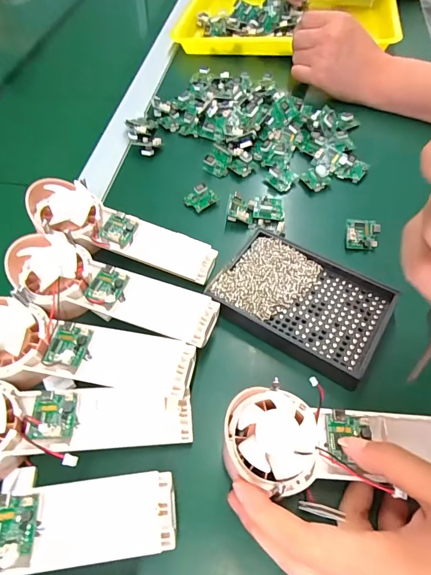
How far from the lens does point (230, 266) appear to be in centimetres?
32.6

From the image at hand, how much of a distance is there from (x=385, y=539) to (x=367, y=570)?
17 millimetres

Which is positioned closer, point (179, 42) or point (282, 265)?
point (282, 265)

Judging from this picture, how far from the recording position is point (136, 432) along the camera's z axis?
252 millimetres

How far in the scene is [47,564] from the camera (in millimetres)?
208

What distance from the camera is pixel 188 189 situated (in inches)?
17.25

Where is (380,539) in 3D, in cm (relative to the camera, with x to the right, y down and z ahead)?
(7.9, 12.1, 17.7)

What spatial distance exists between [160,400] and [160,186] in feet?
0.902

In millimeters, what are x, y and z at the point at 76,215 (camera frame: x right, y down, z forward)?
(-131, -68, 350)

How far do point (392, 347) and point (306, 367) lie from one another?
0.245 ft

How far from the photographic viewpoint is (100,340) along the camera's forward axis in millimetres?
286

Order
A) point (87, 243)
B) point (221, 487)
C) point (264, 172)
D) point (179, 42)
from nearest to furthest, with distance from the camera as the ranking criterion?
point (221, 487), point (87, 243), point (264, 172), point (179, 42)

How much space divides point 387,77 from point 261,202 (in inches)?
9.28

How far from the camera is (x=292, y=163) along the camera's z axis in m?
0.440

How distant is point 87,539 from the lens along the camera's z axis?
21.7 centimetres

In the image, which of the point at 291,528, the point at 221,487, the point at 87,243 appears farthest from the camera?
the point at 87,243

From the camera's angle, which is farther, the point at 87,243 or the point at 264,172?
the point at 264,172

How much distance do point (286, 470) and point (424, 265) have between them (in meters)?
0.144

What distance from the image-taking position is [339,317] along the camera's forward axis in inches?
12.01

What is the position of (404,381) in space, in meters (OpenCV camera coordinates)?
(0.150, 0.075, 0.293)

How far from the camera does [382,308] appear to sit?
1.014 feet

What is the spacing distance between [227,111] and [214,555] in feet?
1.483

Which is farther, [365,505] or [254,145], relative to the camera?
[254,145]
